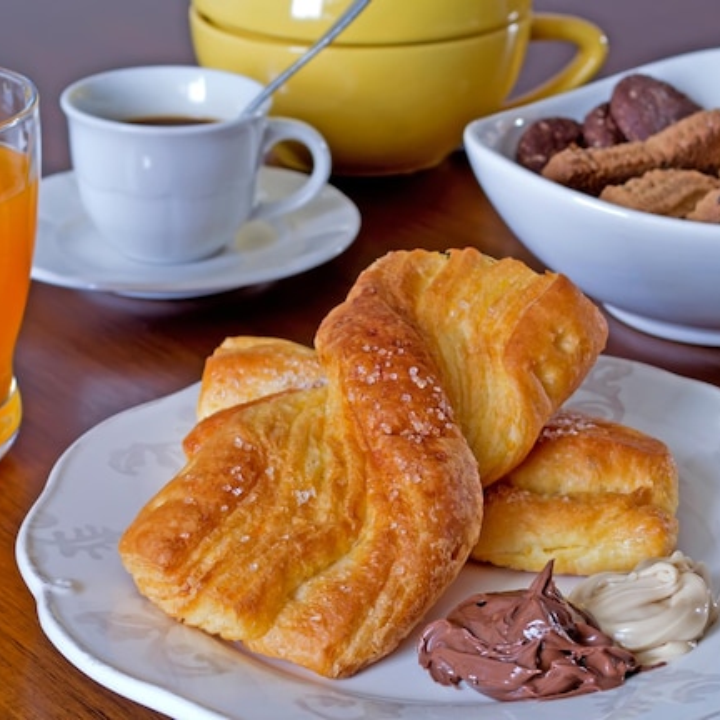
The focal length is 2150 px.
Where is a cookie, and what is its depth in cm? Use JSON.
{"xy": [652, 154], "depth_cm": 68.4}
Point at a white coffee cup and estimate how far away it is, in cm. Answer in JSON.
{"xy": [177, 159], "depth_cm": 68.0}
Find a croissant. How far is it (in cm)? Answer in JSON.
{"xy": [359, 457], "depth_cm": 53.2}
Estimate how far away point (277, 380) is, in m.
0.57
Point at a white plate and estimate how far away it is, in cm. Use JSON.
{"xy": [194, 279], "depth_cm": 68.3}
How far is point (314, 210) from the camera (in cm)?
73.5
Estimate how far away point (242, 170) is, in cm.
69.6
